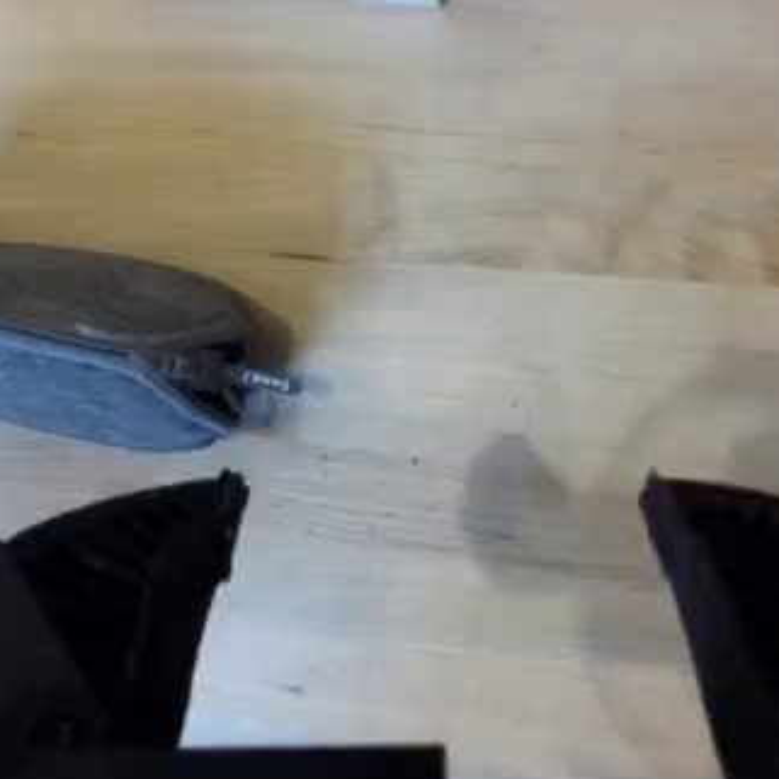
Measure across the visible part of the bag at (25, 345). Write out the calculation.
Real span ≈ 8.7 cm
Opposite edges: (10, 423), (46, 247)
Span in the image = √((46 - 10)² + (423 - 247)²) = 180 px
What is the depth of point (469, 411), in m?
0.42
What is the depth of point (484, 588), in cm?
41.2
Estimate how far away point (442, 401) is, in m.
0.42
